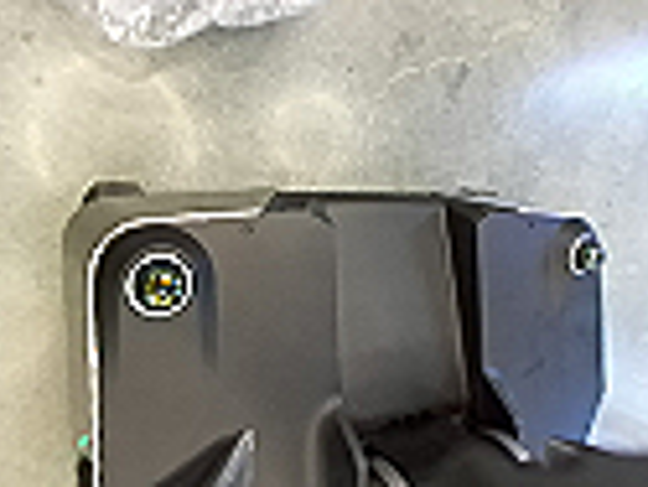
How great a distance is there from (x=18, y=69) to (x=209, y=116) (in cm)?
24.1

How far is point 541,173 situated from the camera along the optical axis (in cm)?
102.8

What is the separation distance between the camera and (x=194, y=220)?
0.425 m

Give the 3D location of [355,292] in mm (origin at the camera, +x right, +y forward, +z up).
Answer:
(36, 545, -57)

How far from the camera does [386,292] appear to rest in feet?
1.845

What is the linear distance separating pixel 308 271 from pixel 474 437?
0.250 meters

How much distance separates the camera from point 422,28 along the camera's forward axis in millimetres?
841

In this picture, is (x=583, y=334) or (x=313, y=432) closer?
(x=313, y=432)

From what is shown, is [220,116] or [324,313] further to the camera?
[220,116]

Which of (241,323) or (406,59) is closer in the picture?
(241,323)

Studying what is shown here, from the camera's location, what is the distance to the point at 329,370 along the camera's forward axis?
48.6cm

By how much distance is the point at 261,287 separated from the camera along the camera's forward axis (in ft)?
1.492

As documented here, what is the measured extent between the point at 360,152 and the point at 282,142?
0.146 m

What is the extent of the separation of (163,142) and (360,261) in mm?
332

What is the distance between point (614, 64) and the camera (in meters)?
1.093

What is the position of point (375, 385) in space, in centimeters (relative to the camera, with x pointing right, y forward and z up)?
(6.0, 54.2, -16.4)

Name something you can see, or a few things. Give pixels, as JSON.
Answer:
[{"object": "trash bag", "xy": [194, 12]}]

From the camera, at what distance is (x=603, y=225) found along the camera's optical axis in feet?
3.759
